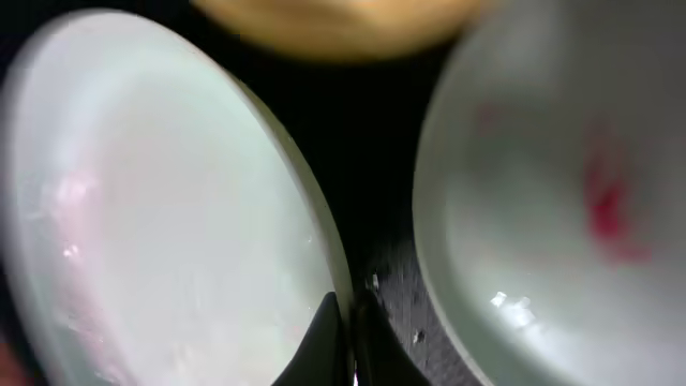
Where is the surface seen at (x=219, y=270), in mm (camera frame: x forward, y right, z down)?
(128, -45, 29)

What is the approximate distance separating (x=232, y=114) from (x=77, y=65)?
0.068m

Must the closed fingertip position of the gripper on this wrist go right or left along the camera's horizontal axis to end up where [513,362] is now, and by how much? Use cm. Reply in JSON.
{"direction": "right", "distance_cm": 6.9}

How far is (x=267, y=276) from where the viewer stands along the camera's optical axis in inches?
4.74

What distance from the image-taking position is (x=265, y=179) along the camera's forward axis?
0.119 metres

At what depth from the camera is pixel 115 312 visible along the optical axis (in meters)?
0.147

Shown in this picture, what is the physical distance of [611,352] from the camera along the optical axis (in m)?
0.128

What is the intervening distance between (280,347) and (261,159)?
0.211ft

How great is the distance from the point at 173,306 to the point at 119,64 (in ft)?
0.310

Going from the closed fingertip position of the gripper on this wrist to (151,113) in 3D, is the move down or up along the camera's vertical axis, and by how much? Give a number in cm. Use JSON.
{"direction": "up", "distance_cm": 6.4}

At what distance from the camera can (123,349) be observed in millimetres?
145

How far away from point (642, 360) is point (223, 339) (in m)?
0.153

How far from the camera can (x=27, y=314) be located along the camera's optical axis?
0.154 m

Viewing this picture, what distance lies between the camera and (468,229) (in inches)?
5.33

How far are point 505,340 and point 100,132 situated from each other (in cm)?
18.2

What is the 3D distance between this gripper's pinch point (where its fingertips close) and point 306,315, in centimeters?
2.3

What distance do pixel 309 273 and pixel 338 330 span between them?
0.140 ft

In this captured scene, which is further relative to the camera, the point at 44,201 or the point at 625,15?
the point at 44,201

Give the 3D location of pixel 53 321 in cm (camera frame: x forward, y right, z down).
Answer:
(15.2, -12.7, 5.7)

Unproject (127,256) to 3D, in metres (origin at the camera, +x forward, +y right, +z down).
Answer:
(0.144, -0.089, 0.027)

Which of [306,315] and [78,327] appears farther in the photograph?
[78,327]

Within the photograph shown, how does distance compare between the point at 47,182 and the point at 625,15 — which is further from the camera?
the point at 47,182

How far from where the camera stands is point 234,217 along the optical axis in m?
0.125

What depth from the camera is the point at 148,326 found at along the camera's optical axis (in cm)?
14.1

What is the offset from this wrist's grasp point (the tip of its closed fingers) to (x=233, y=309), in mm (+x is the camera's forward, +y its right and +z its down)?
(31, -38, 8)
